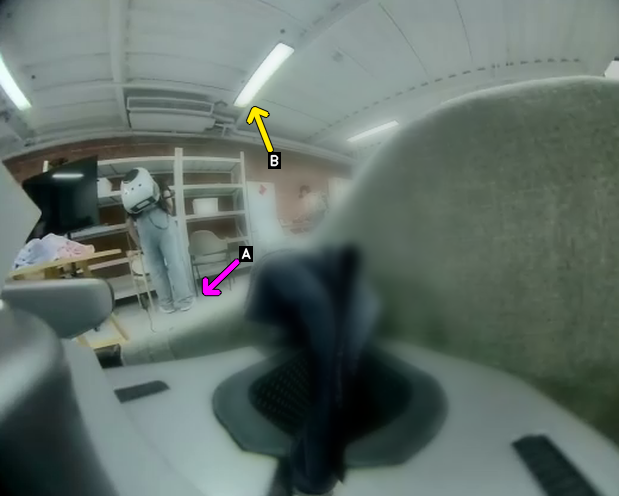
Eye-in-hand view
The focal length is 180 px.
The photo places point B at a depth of 2.87 m.
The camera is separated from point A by 2.25 m.
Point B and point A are 3.25 m apart.
